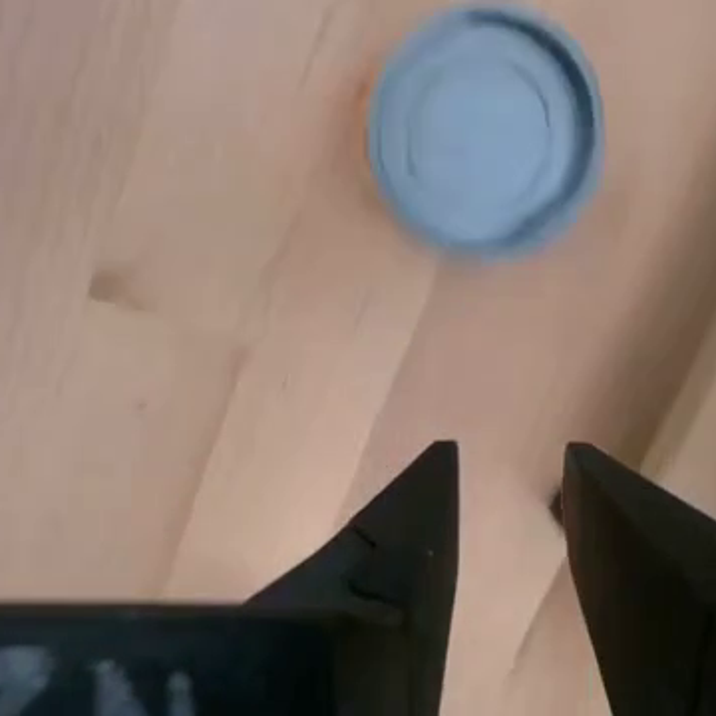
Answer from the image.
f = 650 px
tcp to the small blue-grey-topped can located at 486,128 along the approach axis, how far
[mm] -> 84
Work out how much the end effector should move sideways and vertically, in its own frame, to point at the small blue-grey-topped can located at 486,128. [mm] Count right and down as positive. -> -1, -52
